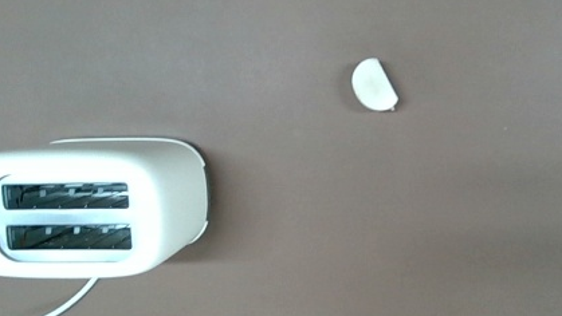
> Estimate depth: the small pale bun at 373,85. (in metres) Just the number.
0.605
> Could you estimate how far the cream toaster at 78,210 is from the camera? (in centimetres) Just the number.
53.2
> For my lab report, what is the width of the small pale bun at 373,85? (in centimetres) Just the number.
4.4
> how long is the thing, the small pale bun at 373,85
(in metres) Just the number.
0.065
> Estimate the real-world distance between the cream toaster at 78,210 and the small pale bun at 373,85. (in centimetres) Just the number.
34.6
